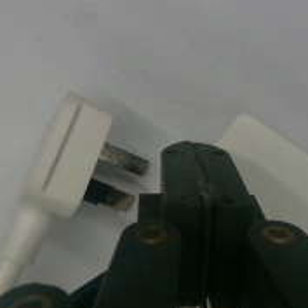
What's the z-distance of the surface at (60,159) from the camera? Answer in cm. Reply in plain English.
Looking through the camera, the surface at (60,159) is about 11 cm away.
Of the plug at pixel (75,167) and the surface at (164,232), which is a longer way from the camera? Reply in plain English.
For the plug at pixel (75,167) versus the surface at (164,232), the deeper object is the plug at pixel (75,167).
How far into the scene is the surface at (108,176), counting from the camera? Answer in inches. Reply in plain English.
The surface at (108,176) is at a depth of 5 in.
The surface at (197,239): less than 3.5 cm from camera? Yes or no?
No
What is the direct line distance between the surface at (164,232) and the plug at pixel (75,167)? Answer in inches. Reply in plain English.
The real-world distance between the surface at (164,232) and the plug at pixel (75,167) is approximately 2 in.
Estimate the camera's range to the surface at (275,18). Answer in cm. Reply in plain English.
Along the camera's viewing axis, the surface at (275,18) is 15 cm out.
